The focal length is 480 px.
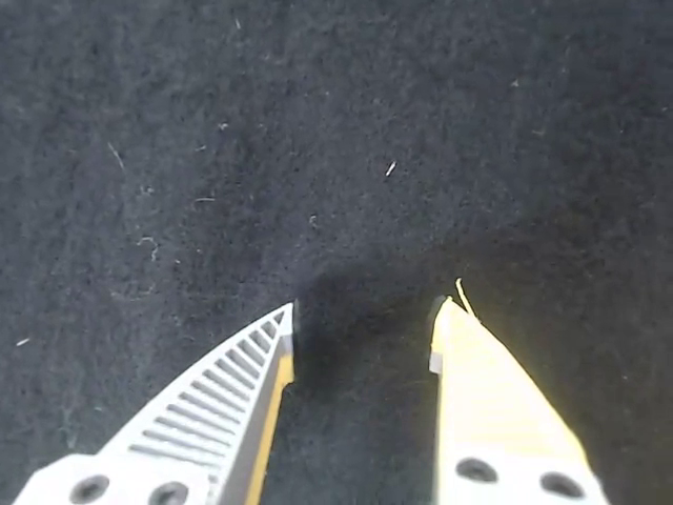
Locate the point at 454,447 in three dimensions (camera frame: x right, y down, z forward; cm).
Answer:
(2.1, 3.3, 7.9)

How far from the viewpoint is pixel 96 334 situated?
0.130 meters

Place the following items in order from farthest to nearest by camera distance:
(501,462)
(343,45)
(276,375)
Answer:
(343,45) → (276,375) → (501,462)

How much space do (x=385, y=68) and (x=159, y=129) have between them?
6.2 cm

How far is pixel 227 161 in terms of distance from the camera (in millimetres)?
128

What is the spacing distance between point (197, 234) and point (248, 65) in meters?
0.047

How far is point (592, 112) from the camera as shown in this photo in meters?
0.129

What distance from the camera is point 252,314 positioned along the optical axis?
130 mm

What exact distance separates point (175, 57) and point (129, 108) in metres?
0.018

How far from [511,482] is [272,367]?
0.164 feet

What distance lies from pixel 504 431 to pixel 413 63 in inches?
3.64

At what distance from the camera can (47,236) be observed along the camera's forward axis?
0.129 meters

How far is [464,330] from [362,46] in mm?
78

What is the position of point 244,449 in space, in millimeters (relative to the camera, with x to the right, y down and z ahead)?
(-14, 35, 82)

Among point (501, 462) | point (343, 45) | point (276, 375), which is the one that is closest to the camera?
point (501, 462)

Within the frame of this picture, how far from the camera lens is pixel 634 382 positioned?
0.434ft

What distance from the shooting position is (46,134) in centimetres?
12.8

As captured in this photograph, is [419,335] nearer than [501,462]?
No

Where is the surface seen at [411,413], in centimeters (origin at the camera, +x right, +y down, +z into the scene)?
(2.4, 4.6, 13.2)

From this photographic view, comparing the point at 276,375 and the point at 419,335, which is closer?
the point at 276,375

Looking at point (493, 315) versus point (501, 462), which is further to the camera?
point (493, 315)

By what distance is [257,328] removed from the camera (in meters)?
0.111

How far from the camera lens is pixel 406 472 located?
0.133 metres
